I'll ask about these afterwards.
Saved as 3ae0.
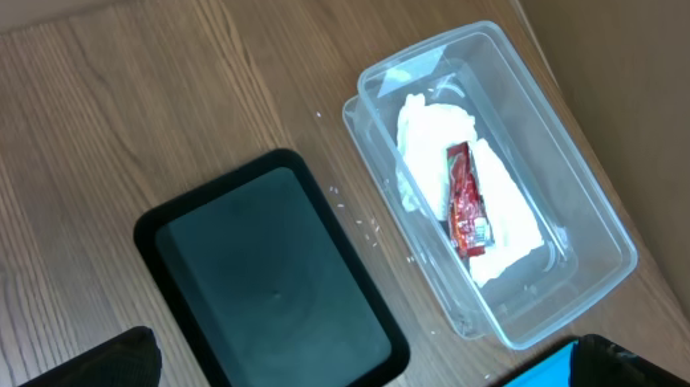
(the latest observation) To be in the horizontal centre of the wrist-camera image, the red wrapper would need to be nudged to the left.
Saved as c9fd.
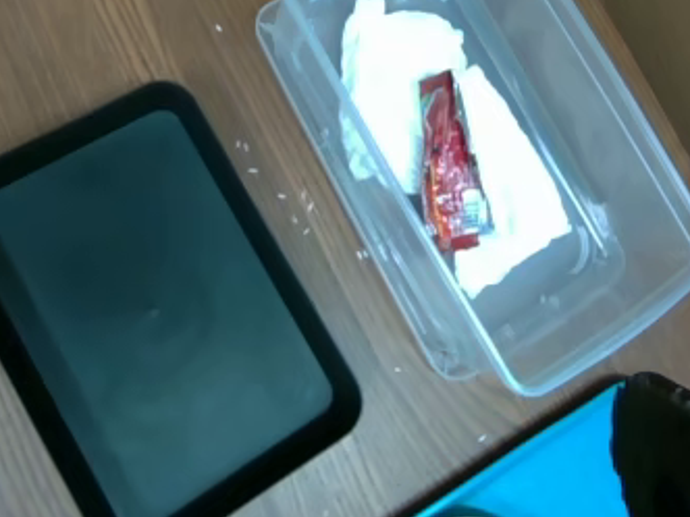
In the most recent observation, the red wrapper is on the right.
